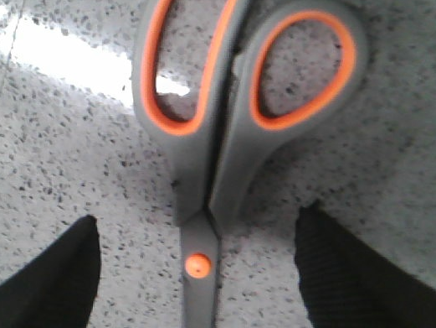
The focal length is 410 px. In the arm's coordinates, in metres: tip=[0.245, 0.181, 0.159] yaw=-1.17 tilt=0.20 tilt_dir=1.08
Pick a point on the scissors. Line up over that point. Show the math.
Scissors: at (218, 119)
Spot straight below the gripper: (215, 193)
Error right in the picture: about 0.002 m
Error up in the picture: about 0.028 m
Picture right, in the arm's axes = (cos(yaw), sin(yaw)) = (cos(-1.17), sin(-1.17)) = (0.390, -0.921)
Picture up, in the arm's axes = (-sin(yaw), cos(yaw)) = (0.921, 0.390)
Move = error right * picture right + error up * picture up = 0.002 * (0.390, -0.921) + 0.028 * (0.921, 0.390) = (0.027, 0.009) m
Goal = tip + move = (0.245, 0.181) + (0.027, 0.009) = (0.272, 0.190) m
Distance to move = sqrt(0.027^2 + 0.009^2) = 0.028 m
Lined up to begin with (within 0.02 m)? 0.028 >= 0.02, so no
